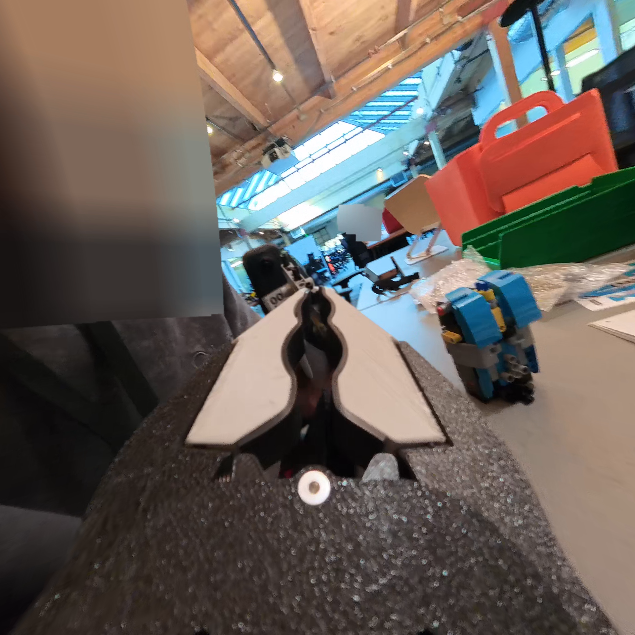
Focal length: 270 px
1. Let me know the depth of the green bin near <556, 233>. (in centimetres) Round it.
45cm
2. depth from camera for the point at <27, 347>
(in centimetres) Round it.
18cm
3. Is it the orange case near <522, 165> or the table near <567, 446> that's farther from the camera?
the orange case
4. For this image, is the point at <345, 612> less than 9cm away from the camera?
yep
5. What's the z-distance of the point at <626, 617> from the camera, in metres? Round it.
0.12m
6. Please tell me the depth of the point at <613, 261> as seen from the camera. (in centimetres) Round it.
42cm
